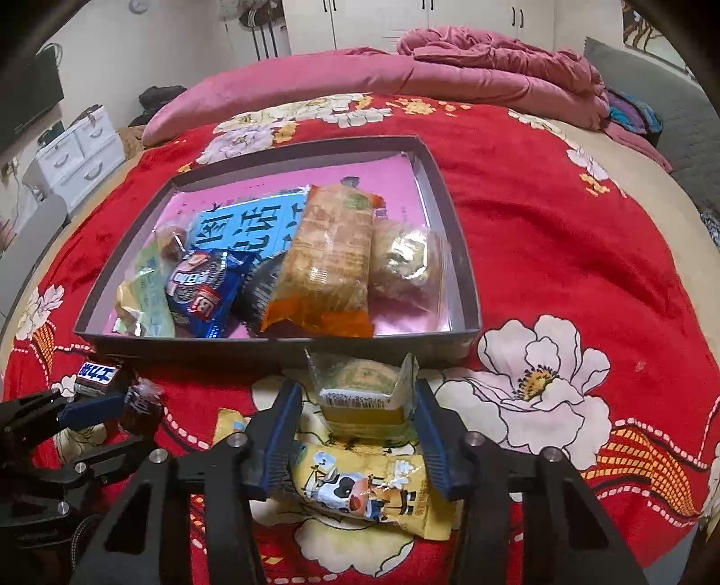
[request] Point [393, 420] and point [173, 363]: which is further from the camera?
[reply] The more distant is point [173, 363].
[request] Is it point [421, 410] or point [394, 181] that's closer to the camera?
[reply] Point [421, 410] sits closer.
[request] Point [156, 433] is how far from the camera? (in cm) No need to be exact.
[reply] It's 13cm away.
